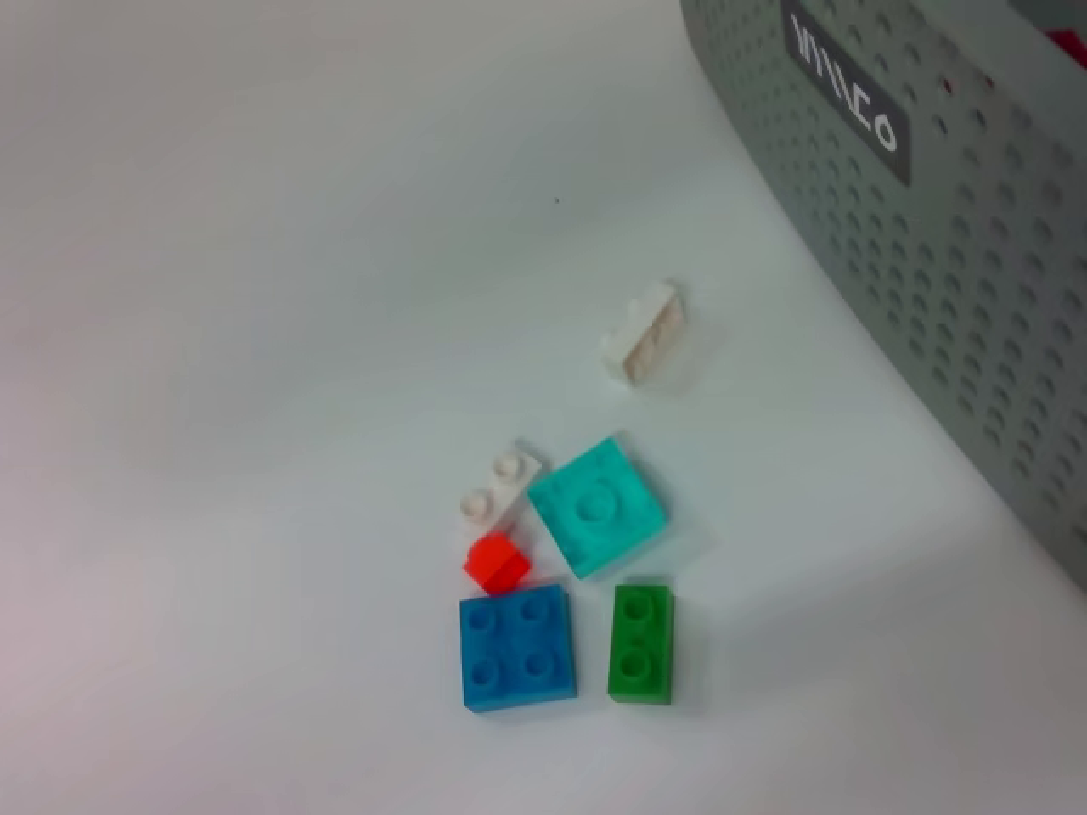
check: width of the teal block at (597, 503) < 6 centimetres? yes
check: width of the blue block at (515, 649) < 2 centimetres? no
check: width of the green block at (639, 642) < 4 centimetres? yes
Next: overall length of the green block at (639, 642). ~3.3 centimetres
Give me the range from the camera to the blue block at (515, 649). ~29.3 centimetres
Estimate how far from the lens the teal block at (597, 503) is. ~30.8 centimetres
